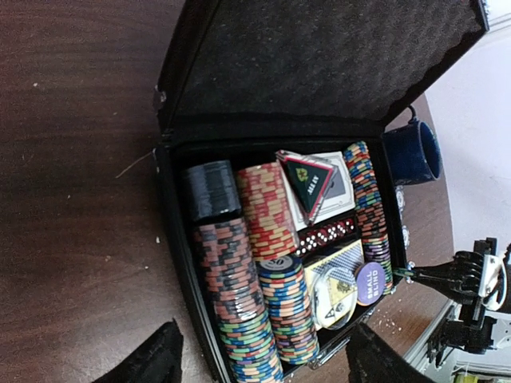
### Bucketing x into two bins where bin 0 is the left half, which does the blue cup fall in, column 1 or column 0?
column 1

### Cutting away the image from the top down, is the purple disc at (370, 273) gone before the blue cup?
no

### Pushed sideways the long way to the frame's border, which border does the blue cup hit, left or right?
left

